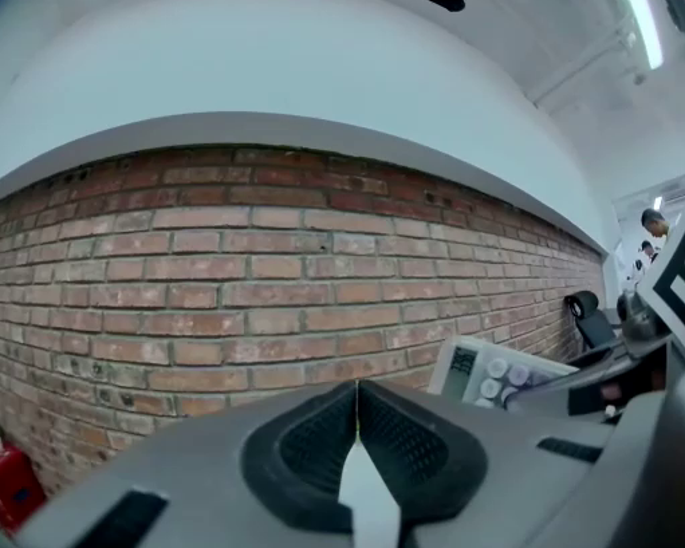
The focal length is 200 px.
- Need depth of the point @ (493, 374) from the camera.
- Somewhere near 0.135 meters.
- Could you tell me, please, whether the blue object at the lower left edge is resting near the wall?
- The object at the lower left edge is actually red rather than blue, and it appears near the wall.
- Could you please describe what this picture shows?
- A wide-angle view from a gripper with dark textured fingers faces a brick wall beneath a white upper wall, with a tray of round items, a dark chair and people off to the right.
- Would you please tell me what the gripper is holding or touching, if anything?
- A white, narrow object shows between the gripper's fingertips, but it isn't clear whether they are holding it.
